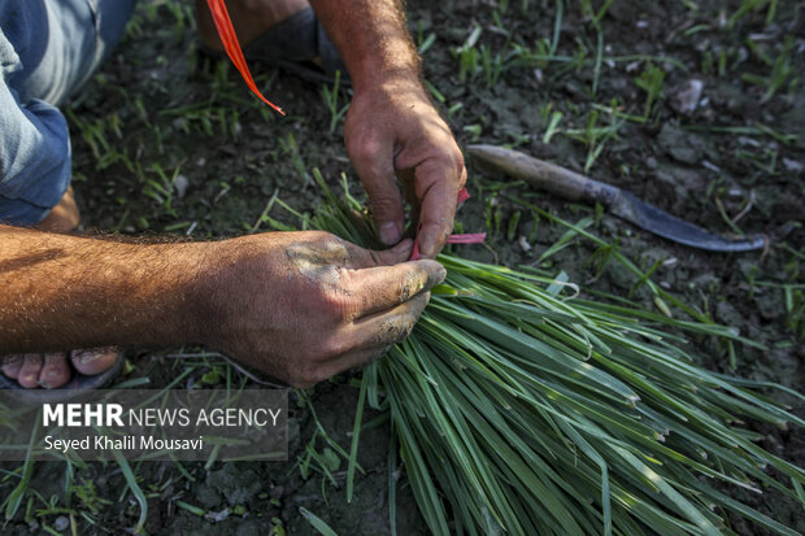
Determine the length of the wooden knife handle.
A: 267 mm
B: 571 mm
C: 125 mm
D: 1219 mm
C
How far does the camera sit from the wooden knife handle?
A: 331 mm
B: 1043 mm
C: 186 mm
D: 588 mm
D
